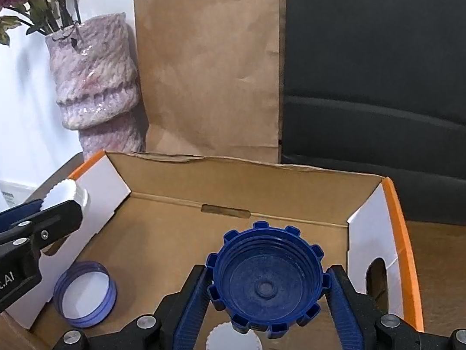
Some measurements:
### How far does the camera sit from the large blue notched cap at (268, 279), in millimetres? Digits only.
115

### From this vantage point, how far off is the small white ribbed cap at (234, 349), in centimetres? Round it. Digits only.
16

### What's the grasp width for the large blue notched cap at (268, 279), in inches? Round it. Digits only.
2

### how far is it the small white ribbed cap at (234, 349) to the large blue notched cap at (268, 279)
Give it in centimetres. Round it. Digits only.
8

